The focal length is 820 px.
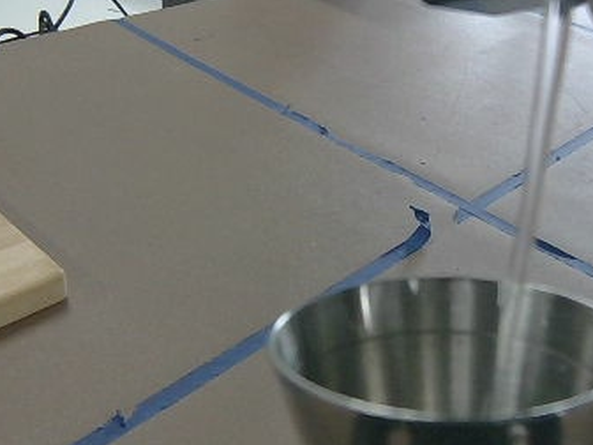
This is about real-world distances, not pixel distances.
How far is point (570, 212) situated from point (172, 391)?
0.295 meters

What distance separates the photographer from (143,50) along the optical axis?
704mm

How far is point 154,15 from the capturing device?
770 millimetres

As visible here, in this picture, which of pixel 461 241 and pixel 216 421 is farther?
pixel 461 241

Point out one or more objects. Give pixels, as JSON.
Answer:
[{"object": "thin stream", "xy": [537, 149]}]

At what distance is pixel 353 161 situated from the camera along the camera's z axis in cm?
57.2

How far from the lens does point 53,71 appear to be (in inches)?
25.75

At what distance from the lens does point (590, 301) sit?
45.6 cm

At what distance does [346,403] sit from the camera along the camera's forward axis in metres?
0.176

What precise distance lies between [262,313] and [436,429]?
0.264m

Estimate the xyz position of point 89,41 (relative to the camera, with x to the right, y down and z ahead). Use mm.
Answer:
(-175, -154, 708)

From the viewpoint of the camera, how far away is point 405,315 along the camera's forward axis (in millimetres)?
212

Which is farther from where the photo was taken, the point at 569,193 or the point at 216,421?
the point at 569,193

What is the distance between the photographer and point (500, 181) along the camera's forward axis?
563mm

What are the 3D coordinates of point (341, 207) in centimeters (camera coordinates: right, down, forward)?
(2.9, -1.0, 52.2)

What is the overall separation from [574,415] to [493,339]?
0.037 m

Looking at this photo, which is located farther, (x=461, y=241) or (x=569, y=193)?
(x=569, y=193)

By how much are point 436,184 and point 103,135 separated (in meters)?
0.232
